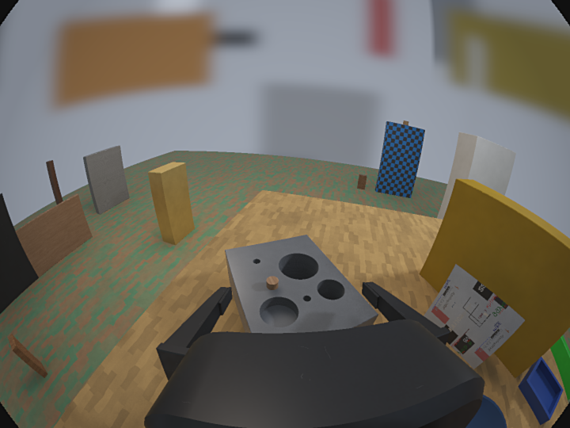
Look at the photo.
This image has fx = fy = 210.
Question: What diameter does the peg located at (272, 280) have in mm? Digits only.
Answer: 11

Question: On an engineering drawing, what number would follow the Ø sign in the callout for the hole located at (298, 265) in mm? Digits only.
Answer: 43

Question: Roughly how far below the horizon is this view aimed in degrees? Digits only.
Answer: 27

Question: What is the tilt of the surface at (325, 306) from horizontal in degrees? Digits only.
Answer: 0

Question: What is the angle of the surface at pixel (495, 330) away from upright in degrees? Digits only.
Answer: 0

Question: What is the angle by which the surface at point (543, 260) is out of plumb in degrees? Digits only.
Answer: 0

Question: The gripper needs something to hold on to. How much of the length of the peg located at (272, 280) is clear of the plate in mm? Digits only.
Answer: 8

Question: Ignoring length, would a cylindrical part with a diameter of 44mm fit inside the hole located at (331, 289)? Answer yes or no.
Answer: no

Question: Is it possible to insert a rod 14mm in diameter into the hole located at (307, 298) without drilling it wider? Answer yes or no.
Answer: no

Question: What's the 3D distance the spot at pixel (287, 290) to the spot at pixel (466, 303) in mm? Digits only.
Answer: 196

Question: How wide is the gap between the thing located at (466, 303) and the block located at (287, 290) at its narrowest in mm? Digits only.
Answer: 98

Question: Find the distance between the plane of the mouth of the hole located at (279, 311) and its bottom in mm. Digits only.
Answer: 13

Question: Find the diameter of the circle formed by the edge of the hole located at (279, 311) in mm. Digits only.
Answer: 33

